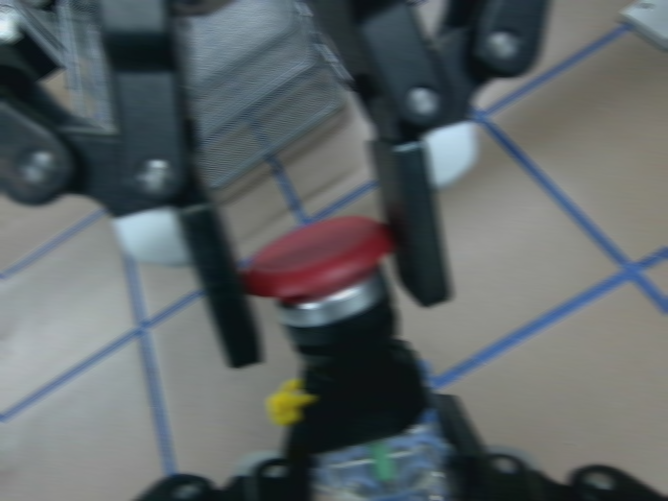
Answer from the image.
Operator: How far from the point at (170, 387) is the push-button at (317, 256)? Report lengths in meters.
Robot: 0.490 metres
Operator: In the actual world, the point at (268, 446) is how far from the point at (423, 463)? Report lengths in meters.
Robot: 0.380 metres
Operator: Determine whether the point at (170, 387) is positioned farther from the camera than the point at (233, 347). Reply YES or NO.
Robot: YES
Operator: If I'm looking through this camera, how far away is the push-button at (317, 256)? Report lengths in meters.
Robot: 0.114 metres
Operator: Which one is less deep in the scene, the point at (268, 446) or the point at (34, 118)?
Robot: the point at (34, 118)
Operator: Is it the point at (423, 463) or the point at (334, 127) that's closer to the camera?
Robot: the point at (423, 463)
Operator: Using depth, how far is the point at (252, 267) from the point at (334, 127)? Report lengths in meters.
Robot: 0.542 metres
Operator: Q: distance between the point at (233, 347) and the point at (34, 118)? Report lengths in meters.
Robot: 0.060 metres
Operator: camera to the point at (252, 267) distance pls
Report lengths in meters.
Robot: 0.121 metres
